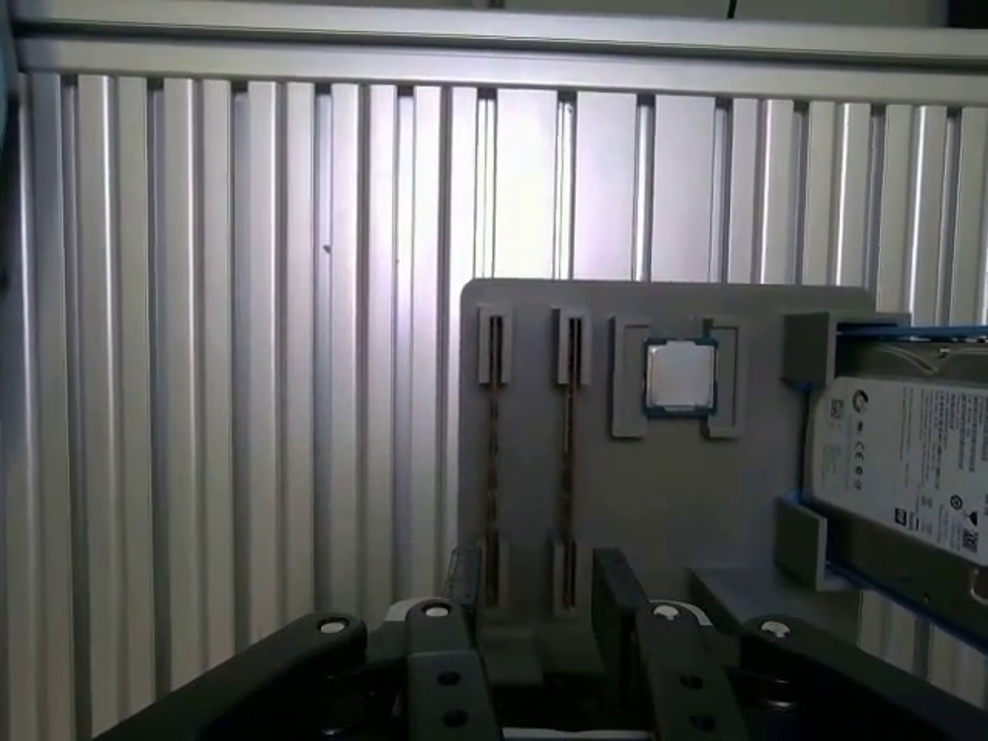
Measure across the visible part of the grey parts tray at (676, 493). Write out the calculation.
Physical span ≈ 17.0 cm
Edge pixels: (460, 451), (800, 458)
Span in pixels = √((800 - 460)² + (458 - 451)²) = 340 px
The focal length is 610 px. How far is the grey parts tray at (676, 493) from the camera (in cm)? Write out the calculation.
Distance from the camera = focal length · physical span / span in pixels = 610 · 17.0 / 340 = 30.5 cm
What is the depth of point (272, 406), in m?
0.30
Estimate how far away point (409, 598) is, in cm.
30.5
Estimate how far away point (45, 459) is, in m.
0.30
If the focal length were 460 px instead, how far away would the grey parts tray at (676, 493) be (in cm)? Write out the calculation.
Distance from the camera = focal length · physical span / span in pixels = 460 · 17.0 / 340 = 23.0 cm
